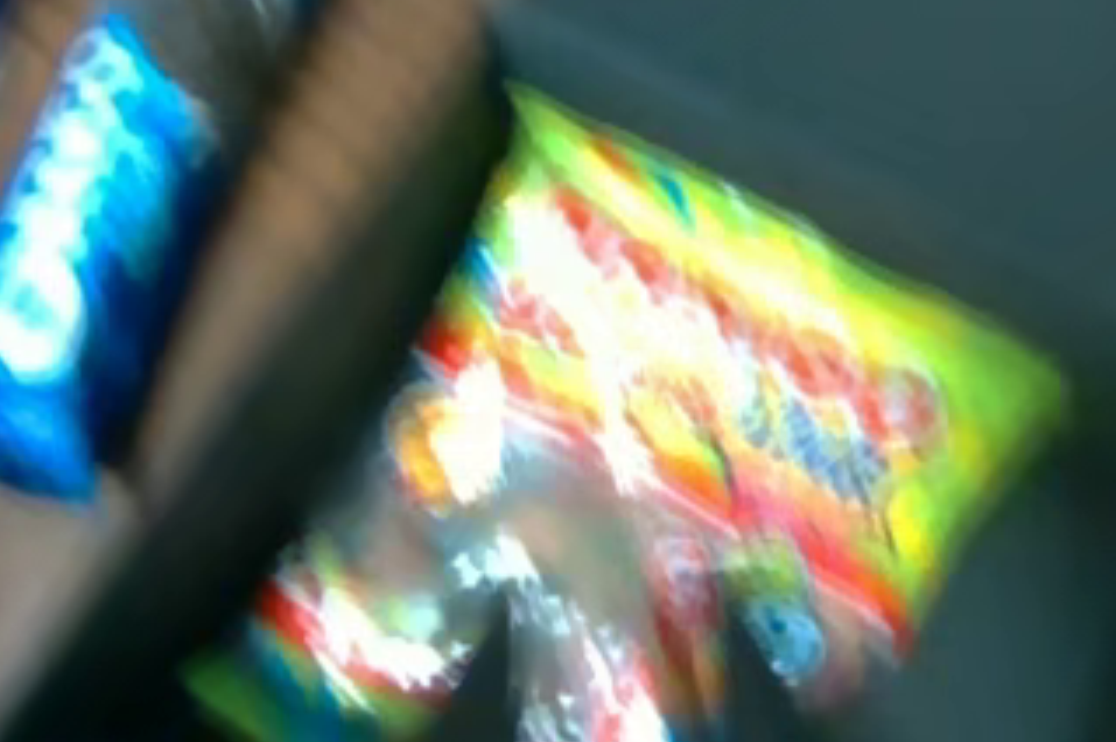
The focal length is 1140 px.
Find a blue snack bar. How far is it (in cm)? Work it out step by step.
Position in the image: (26, 397)
Edges: (32, 129), (211, 218)
Span in the image = √((211 - 32)² + (218 - 129)²) = 200 px
Real span ≈ 5.0 cm
Distance = focal length · real span / span in the image = 1140 · 5.0 / 200 = 28.5 cm
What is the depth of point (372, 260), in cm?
25.7
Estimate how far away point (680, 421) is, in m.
0.27
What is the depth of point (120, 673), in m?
0.23
